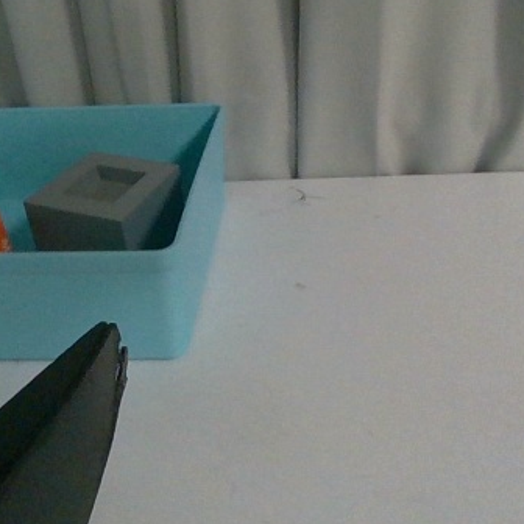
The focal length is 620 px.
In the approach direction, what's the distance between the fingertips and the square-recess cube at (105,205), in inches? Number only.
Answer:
13
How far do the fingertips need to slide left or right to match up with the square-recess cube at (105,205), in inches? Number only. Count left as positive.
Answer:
6
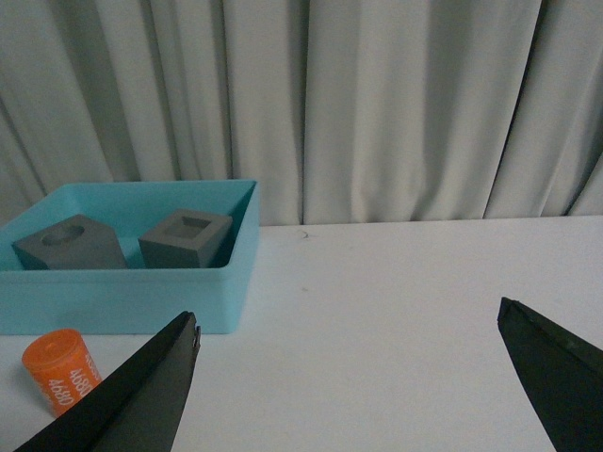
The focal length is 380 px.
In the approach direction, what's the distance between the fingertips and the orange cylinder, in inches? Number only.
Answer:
6
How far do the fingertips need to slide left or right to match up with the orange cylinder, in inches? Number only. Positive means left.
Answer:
9
